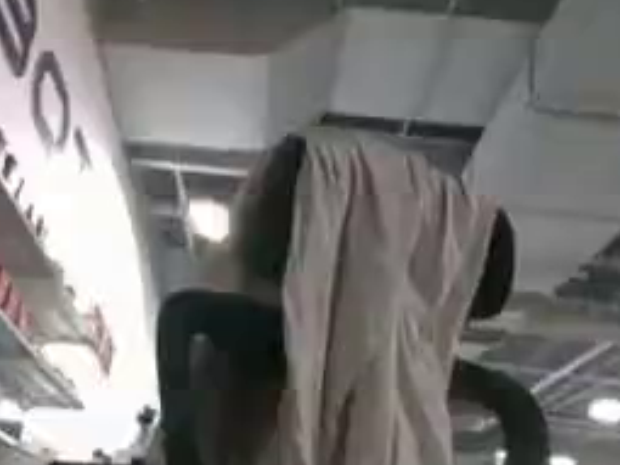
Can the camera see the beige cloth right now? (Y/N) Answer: Y
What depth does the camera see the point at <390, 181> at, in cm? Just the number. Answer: 80.2
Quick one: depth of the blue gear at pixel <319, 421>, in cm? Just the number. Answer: no blue gear in view
